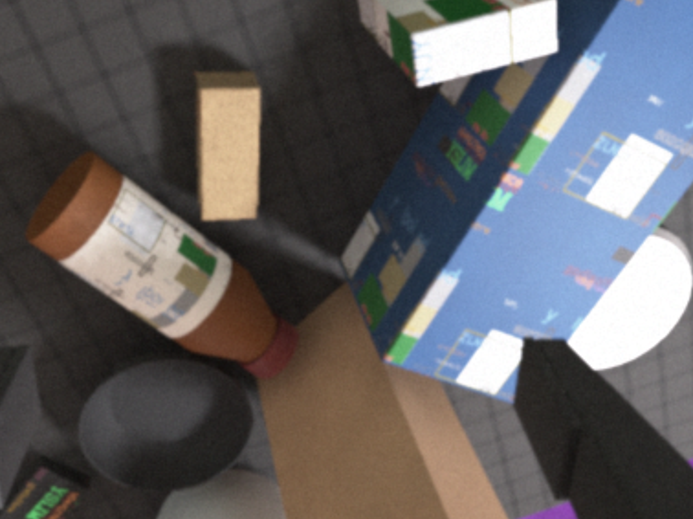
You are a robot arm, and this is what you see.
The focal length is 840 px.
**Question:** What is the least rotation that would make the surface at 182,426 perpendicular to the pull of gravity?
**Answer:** 0 degrees

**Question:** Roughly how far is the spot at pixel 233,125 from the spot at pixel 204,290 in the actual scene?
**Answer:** 2.8 inches

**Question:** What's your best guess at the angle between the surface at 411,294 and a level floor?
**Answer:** 89 degrees

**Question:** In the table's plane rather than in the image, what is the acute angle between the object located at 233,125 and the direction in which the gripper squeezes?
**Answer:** 87 degrees

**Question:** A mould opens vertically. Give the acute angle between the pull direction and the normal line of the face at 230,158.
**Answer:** 0 degrees

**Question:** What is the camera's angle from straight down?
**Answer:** 33 degrees

